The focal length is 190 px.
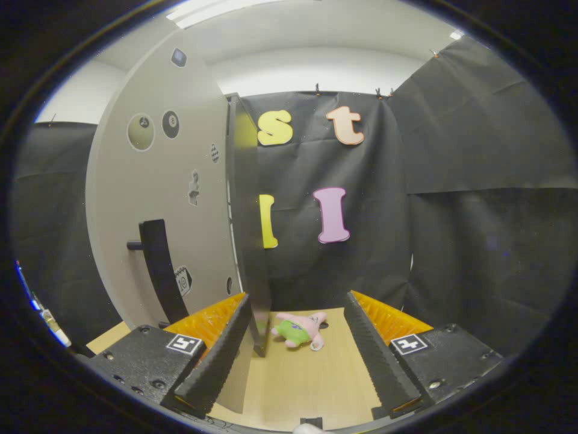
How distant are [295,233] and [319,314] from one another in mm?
433

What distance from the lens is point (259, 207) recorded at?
0.701 meters

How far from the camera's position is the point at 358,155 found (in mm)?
844

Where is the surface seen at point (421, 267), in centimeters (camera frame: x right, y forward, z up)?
(62.1, 72.9, -27.0)

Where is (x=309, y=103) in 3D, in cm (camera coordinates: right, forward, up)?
(10.1, 85.7, 69.3)

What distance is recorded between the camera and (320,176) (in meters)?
0.883

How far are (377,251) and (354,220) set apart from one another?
0.210 metres

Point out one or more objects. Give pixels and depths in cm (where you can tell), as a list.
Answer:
- small pink plush toy [301,328]: 54.8 cm
- black bar handle [159,271]
- shoe cabinet door [162,199]

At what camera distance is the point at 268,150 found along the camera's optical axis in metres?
0.882

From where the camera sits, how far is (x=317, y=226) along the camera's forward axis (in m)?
0.889

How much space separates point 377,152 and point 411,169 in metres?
0.193

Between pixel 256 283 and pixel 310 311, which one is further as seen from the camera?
pixel 310 311

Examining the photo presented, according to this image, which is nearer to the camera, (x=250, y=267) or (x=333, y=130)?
(x=250, y=267)

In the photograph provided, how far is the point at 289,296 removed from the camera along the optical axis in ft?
2.989

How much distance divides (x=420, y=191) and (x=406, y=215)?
15.9 cm

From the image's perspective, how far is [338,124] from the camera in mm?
844

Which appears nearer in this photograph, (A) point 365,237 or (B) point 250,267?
(B) point 250,267

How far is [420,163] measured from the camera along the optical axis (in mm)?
679
